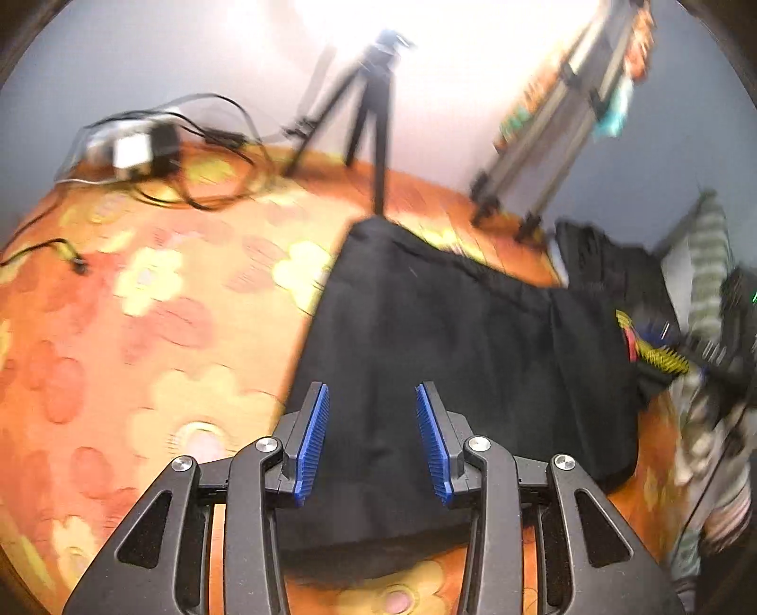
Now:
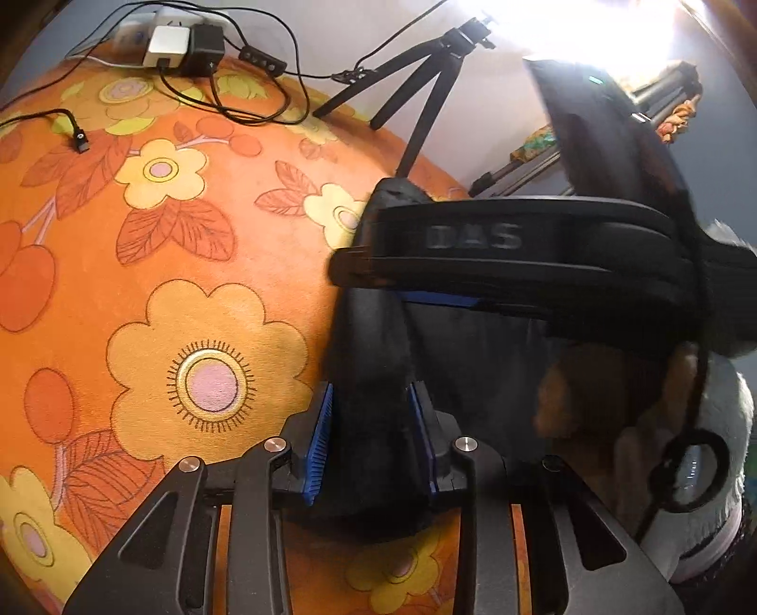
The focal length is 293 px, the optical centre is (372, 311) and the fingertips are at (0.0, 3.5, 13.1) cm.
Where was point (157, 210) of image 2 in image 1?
[147, 314]
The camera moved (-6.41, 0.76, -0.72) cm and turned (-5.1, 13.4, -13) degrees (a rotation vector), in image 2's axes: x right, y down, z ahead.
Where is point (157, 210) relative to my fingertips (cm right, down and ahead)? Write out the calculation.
Match in image 1: (147, 314)
Lens distortion: too large to triangulate
Estimated depth ≈ 12.8 cm
Right of the camera ≈ -12.5 cm
Down from the camera ≈ -5.8 cm
From the fingertips = (right, down, depth) − fingertips = (-12.5, -5.8, 12.8) − (0.0, 3.5, 13.1) = (-12.5, -9.3, -0.3) cm
Between the fingers? no
